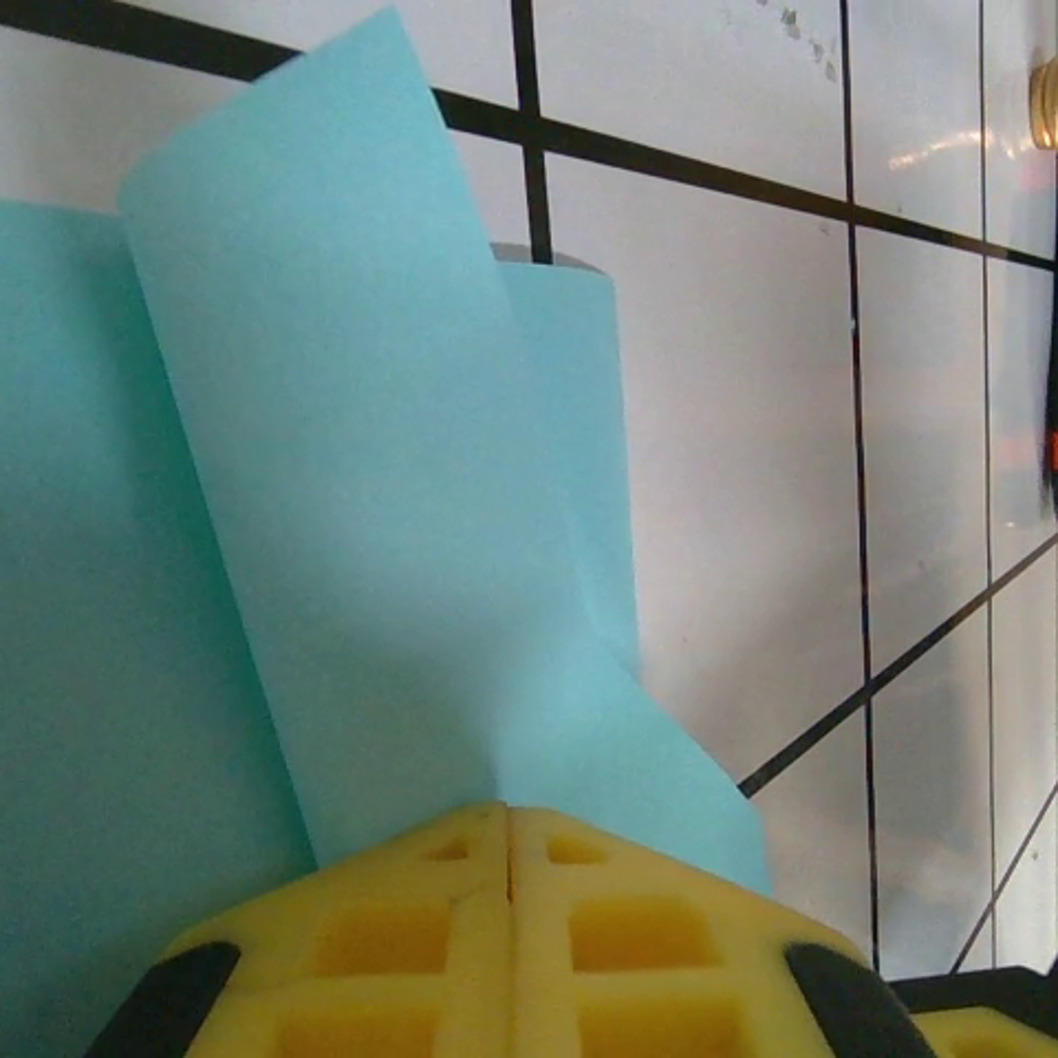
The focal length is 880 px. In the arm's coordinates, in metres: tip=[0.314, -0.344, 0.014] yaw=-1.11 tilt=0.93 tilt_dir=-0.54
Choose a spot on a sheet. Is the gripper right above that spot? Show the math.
Sheet: pixel (338, 441)
Where the gripper would land: (457, 837)
Error right in the picture ≈ -0.024 m
Error up in the picture ≈ 0.042 m
Picture right, in the arm's axes = (cos(yaw), sin(yaw)) = (cos(-1.11), sin(-1.11)) = (0.445, -0.896)
Picture up, in the arm's axes = (-sin(yaw), cos(yaw)) = (0.896, 0.445)
Move = error right × picture right + error up × picture up = -0.024 × (0.445, -0.896) + 0.042 × (0.896, 0.445) = (0.027, 0.040) m
Goal = tip + move = (0.314, -0.344) + (0.027, 0.040) = (0.341, -0.304) m
Distance to move = √(0.027² + 0.040²) = 0.048 m
Lined up (within 0.02 m)? 0.048 ≥ 0.02, so no
